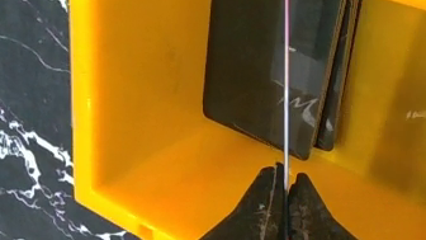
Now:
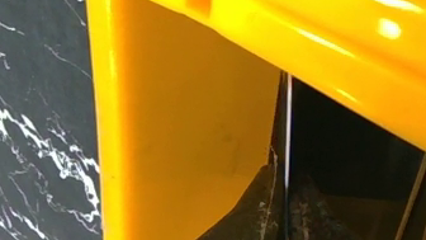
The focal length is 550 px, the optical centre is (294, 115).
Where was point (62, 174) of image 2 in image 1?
[1, 154]
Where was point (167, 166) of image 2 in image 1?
[126, 69]
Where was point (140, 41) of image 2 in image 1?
out of view
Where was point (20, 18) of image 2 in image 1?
out of view
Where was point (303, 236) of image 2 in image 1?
on the gripper
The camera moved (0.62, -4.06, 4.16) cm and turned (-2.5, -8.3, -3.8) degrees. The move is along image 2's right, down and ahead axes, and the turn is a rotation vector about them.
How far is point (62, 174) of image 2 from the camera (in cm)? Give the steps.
Same point in image 1: (1, 154)
Lens distortion: small
Without the rotation = (1, 154) rotated by (2.5, 8.3, 3.8) degrees = (96, 113)
Shift in y = 113 - 174 = -61 px
Pixels from centre = 113 - 115 = -2 px
Depth = (focal length · move down - pixels from centre · move ahead) / shift = (550 · (-4.06) - (-2) · 4.16) / (-61) = (-2233 - (-8.32)) / (-61) = -2224.68 / (-61) = 36.5 cm
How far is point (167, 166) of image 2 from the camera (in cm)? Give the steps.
Same point in image 1: (126, 69)
Lens distortion: small
Without the rotation = (126, 69) rotated by (2.5, 8.3, 3.8) degrees = (213, 38)
Shift in y = 38 - 166 = -128 px
Pixels from centre = 38 - 115 = -77 px
Depth = (focal length · move down - pixels from centre · move ahead) / shift = (550 · (-4.06) - (-77) · 4.16) / (-128) = (-2233 - (-320.32)) / (-128) = -1912.68 / (-128) = 14.9 cm
